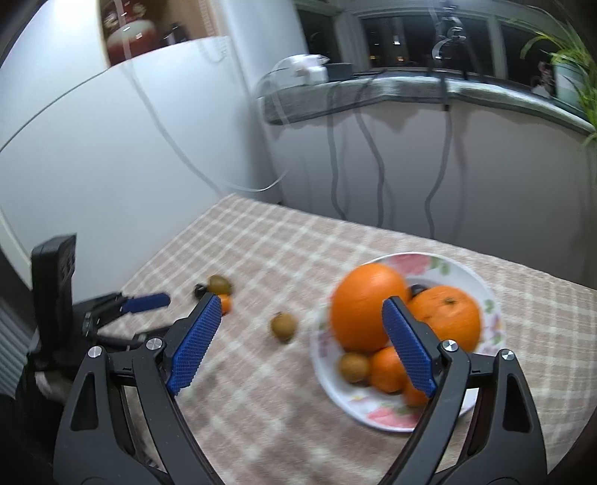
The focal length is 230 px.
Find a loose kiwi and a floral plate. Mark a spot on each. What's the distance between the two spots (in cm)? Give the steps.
Loose kiwi: at (284, 327), depth ~ 21.5 cm
Floral plate: at (466, 271), depth ~ 19.0 cm
Gap across the image ~ 19.5 cm
Depth gap = 21.5 - 19.0 = 2.5 cm
Distance = sqrt(gap across the image**2 + depth gap**2) = sqrt(19.5**2 + 2.5**2) = 19.7 cm
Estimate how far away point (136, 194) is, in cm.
36.2
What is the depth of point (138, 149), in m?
0.338
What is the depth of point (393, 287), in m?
0.160
